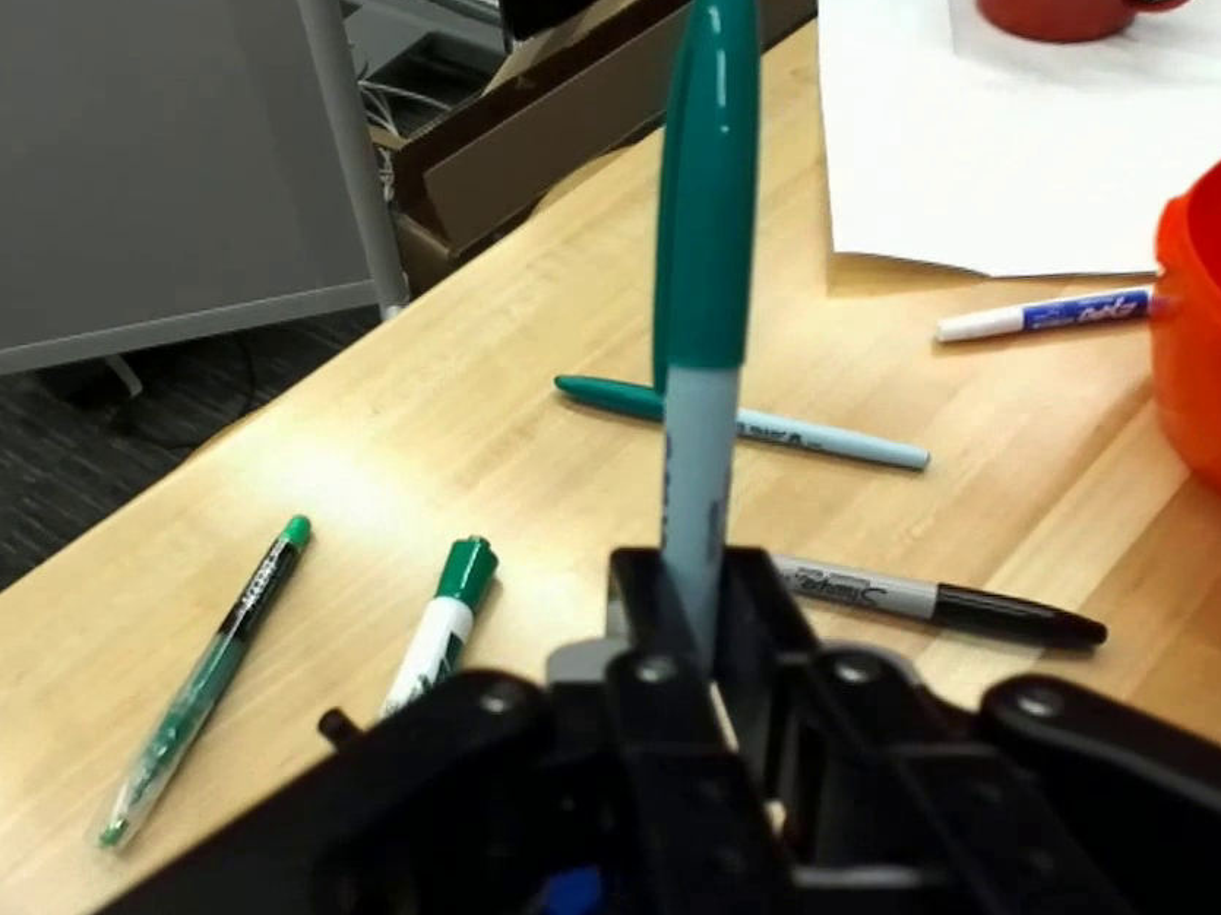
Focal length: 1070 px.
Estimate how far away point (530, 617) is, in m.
0.377
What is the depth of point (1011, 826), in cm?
9.3
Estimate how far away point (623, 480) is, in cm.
40.9
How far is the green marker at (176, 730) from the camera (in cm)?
36.4
